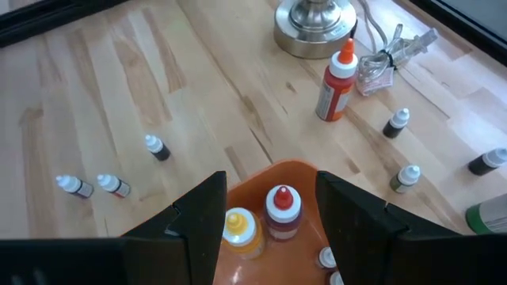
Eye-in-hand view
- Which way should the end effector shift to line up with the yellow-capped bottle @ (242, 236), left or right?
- left
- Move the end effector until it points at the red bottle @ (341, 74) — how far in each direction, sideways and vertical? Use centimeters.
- right by 8.2 centimetres; up by 2.6 centimetres
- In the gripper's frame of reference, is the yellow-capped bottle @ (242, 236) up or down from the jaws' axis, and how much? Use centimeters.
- down by 7.8 centimetres
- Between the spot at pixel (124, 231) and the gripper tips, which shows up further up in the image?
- the gripper tips
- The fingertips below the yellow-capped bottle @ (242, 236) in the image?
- no
